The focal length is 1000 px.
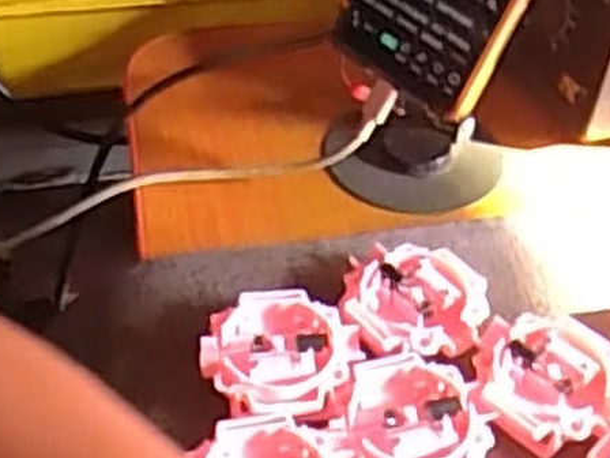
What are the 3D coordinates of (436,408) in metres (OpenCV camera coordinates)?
(0.044, 0.060, 0.339)

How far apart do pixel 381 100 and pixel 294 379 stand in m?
0.134

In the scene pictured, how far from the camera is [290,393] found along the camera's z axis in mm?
341

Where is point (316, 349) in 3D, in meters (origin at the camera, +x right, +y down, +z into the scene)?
(0.004, 0.042, 0.355)

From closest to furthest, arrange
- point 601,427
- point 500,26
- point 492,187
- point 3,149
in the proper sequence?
point 601,427, point 500,26, point 492,187, point 3,149

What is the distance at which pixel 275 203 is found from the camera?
17.45 inches

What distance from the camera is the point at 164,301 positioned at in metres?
0.390

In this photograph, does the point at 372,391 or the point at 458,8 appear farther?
the point at 458,8

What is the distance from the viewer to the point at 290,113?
19.47 inches

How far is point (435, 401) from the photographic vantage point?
1.120 feet

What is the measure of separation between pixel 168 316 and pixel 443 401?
0.362 ft

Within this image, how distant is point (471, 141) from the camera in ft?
1.547

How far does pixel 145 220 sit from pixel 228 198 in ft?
0.123

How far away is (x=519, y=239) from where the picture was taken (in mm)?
422

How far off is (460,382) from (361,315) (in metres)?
0.046

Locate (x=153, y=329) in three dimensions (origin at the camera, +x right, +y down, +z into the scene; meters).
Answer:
(-0.057, 0.037, 0.380)

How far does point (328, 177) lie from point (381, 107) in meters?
0.043

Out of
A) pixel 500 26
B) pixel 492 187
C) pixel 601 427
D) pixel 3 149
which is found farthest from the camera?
pixel 3 149

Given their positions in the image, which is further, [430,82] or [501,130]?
[501,130]

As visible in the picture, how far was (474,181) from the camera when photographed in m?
0.452

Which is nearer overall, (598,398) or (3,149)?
(598,398)

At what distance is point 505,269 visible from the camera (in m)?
0.408

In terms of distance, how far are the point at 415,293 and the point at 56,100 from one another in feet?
1.014
